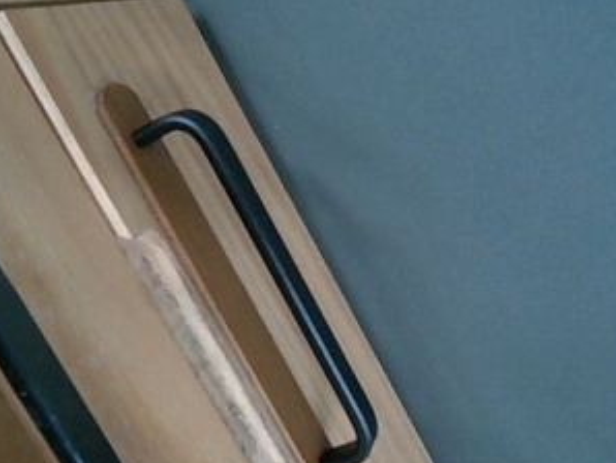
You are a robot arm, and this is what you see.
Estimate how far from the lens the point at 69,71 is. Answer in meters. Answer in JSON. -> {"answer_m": 0.306}
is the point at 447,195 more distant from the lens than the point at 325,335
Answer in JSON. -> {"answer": true}
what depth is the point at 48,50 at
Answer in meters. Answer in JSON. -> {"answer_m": 0.299}
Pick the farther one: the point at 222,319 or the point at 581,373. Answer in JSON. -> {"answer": "point at 581,373"}
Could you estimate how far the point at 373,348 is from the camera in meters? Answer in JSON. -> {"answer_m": 0.472}
